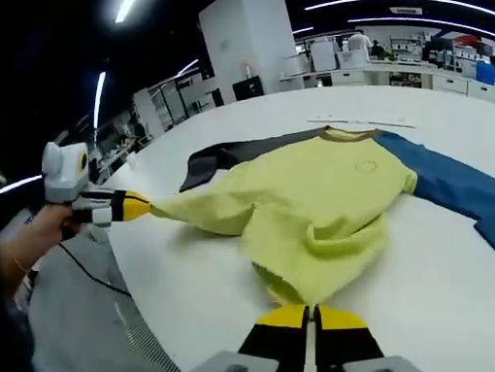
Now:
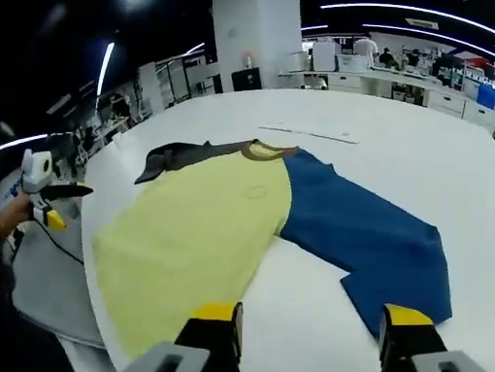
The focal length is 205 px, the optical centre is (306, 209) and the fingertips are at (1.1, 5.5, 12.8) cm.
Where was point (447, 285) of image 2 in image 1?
out of view
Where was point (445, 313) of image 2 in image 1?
out of view
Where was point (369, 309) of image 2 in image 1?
out of view
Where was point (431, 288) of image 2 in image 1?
out of view
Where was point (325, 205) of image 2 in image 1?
[435, 172]
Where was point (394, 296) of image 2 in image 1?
out of view
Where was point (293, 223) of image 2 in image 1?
[420, 187]
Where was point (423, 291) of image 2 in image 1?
out of view
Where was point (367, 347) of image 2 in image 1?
out of view
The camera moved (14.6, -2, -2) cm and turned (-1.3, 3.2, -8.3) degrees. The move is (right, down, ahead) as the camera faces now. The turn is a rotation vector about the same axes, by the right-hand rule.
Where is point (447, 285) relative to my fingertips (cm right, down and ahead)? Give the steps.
Same point in image 1: out of view, so can't triangulate
Depth ≈ 16.9 cm
Right of the camera ≈ 15.0 cm
Down from the camera ≈ 8.0 cm
From the fingertips = (right, down, depth) - fingertips = (15.0, 8.0, 16.9) - (1.1, 5.5, 12.8) = (13.9, 2.5, 4.1) cm
Between the fingers? no
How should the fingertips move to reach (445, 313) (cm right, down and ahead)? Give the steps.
Same point in image 1: out of view, so can't triangulate
Depth ≈ 14.7 cm
Right of the camera ≈ 13.6 cm
Down from the camera ≈ 10.1 cm
From the fingertips = (right, down, depth) - fingertips = (13.6, 10.1, 14.7) - (1.1, 5.5, 12.8) = (12.5, 4.6, 1.9) cm
Between the fingers? no
